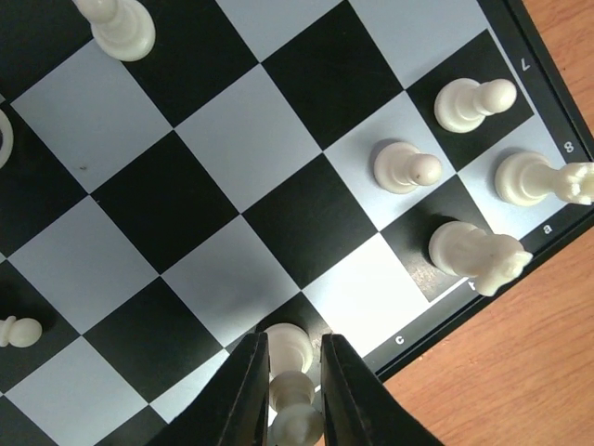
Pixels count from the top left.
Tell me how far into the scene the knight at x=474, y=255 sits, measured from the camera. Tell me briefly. About 10.2 centimetres.
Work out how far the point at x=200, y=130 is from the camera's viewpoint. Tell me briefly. About 10.6 centimetres from the camera.
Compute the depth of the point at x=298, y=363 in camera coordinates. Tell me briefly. Roughly 11.0 centimetres.
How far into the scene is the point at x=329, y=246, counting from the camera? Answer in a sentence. I'd say 11.7 centimetres.
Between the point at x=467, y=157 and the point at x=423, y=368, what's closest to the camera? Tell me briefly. Going with the point at x=467, y=157.
